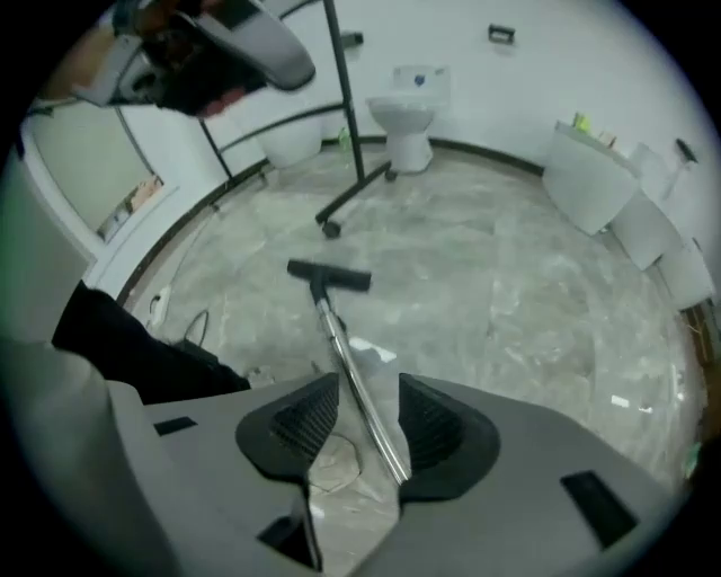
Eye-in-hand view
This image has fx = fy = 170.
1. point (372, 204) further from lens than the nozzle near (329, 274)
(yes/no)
yes
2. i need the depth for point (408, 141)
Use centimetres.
75.3
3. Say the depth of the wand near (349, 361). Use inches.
12.9
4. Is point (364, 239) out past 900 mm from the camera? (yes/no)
no
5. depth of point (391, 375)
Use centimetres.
33.0
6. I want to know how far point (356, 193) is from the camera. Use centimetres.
63.0
